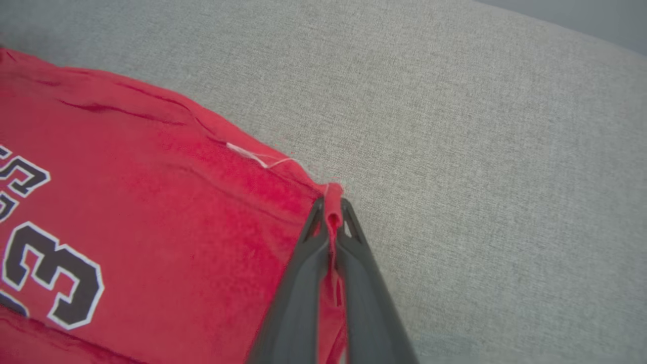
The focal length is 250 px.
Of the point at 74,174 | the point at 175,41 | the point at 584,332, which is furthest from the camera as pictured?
the point at 175,41

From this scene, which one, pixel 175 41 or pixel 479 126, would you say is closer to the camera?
pixel 479 126

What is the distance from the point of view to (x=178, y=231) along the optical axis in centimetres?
15.3

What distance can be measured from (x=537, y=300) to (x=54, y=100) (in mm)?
363

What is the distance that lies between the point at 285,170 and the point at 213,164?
0.050 metres

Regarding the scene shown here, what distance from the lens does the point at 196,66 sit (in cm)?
19.0

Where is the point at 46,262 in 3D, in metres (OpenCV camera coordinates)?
(-0.180, 0.053, 0.153)

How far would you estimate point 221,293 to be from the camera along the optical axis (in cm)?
14.3

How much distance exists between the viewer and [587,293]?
0.145 m

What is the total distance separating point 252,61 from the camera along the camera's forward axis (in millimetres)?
191

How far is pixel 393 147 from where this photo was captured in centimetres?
17.0

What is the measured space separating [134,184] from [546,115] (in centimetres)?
29.7

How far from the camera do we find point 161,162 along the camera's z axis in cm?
16.5

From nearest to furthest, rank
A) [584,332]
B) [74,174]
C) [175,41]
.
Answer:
1. [584,332]
2. [74,174]
3. [175,41]

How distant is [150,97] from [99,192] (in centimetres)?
7.2

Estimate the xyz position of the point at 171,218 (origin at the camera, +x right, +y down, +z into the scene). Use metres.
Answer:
(-0.095, 0.023, 0.155)

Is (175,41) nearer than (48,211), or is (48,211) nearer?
(48,211)

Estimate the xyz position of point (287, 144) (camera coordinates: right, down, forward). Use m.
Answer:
(-0.023, -0.025, 0.171)

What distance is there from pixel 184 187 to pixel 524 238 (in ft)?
0.724

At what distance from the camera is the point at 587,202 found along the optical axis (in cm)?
16.0

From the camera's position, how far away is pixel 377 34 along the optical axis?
0.663ft

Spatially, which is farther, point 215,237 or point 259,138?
point 259,138

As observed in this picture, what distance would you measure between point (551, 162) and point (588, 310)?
9.7 cm
